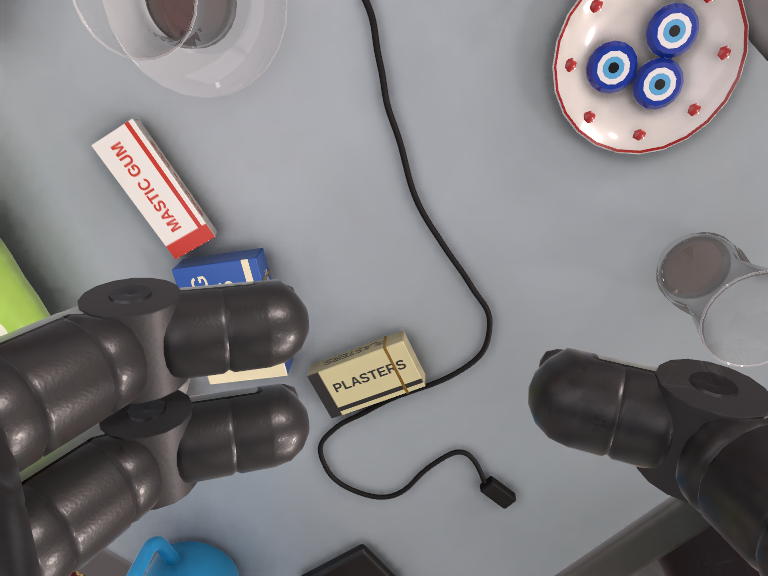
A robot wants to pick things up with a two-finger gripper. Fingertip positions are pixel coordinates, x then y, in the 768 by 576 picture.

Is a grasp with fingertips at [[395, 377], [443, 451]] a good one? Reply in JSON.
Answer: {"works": false, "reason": "finger_hits_object"}

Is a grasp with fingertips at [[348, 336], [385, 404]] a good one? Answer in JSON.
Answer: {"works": true}

